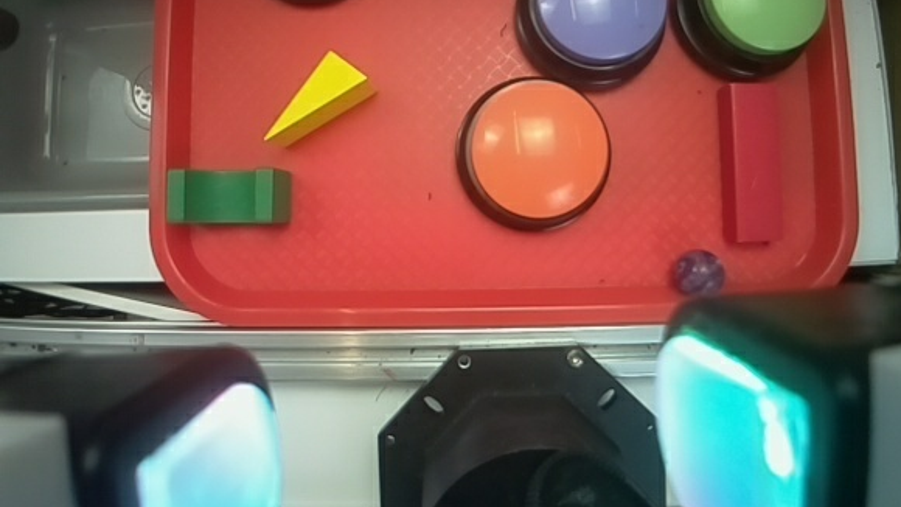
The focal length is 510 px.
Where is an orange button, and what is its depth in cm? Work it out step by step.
Location: (535, 148)
Endpoints: (466, 188), (601, 120)
Span in pixels = sqrt((601 - 466)**2 + (188 - 120)**2) = 151 px
True span ~ 7.9 cm
Depth = focal length * true span / span in pixels = 510 * 7.9 / 151 = 26.7 cm
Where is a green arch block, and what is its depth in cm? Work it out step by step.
Location: (227, 196)
Endpoints: (168, 196), (291, 196)
Span in pixels = 291 - 168 = 123 px
True span ~ 6.6 cm
Depth = focal length * true span / span in pixels = 510 * 6.6 / 123 = 27.4 cm
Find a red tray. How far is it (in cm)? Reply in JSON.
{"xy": [387, 269], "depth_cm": 29.0}
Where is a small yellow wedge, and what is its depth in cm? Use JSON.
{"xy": [317, 100], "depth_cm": 27.0}
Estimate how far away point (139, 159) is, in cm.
30.4
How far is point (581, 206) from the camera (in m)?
0.269
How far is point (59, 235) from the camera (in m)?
0.290
